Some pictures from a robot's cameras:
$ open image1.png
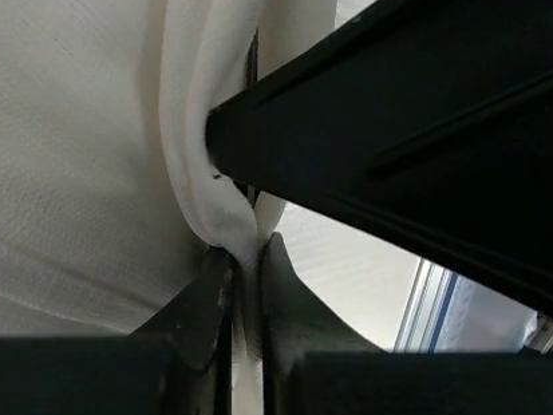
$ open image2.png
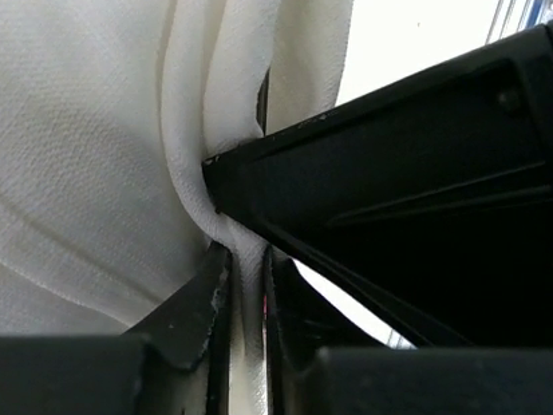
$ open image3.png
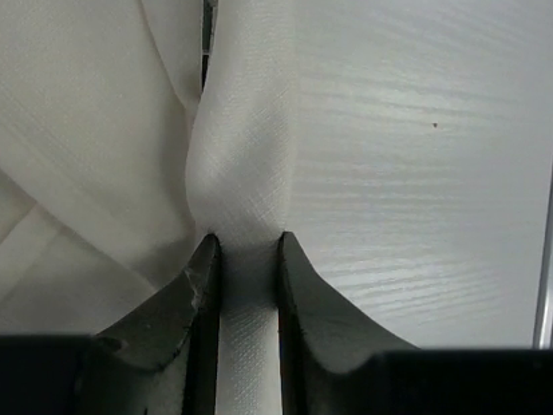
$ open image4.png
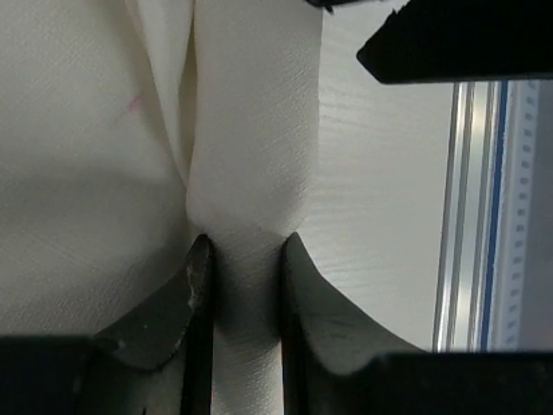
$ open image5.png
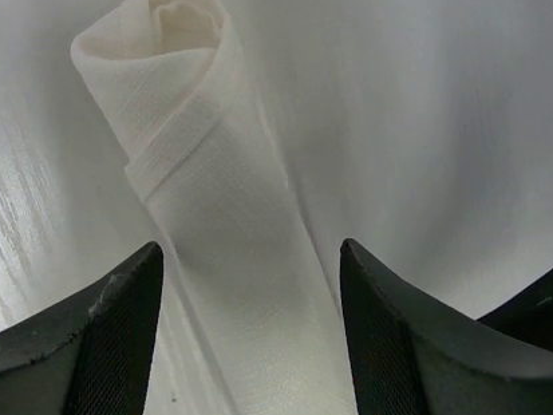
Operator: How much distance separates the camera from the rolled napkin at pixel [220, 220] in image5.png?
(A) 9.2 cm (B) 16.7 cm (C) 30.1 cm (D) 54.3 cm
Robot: (B)
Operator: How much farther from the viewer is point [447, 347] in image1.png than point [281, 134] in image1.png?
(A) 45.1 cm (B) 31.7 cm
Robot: (B)
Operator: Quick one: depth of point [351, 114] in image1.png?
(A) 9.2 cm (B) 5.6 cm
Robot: (A)
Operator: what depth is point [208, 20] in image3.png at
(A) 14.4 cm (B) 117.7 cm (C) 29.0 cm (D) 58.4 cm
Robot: (A)
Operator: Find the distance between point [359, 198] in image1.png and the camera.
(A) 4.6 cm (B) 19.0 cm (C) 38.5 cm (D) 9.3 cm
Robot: (D)
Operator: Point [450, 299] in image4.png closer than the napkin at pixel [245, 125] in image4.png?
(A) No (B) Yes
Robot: (A)
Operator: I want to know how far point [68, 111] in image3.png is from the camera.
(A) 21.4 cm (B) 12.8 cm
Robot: (B)
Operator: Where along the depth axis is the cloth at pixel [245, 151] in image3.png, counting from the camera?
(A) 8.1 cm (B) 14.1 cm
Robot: (B)
